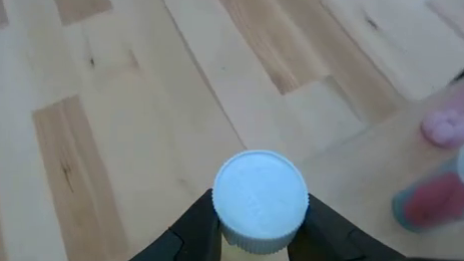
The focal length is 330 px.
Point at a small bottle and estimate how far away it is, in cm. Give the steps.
Location: (259, 203)
Endpoints: (261, 150), (261, 254)
Apparent span = 254 - 150 = 104 px
True span: about 2.8 cm
Depth = focal length * true span / apparent span = 330 * 2.8 / 104 = 8.9 cm
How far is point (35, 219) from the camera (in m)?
0.212
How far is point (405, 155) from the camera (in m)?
0.172
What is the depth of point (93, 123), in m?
0.240
